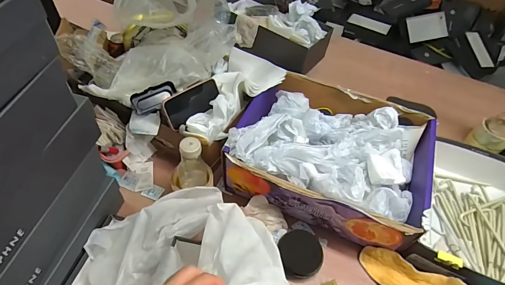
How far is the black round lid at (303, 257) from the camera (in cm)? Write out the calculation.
Endpoints: (300, 229), (300, 278)
Real span ≈ 10.2 cm
Apparent span = 278 − 229 = 49 px
Focal length ≈ 320 px
Depth = focal length × real span ÷ apparent span = 320 × 10.2 ÷ 49 = 66.6 cm
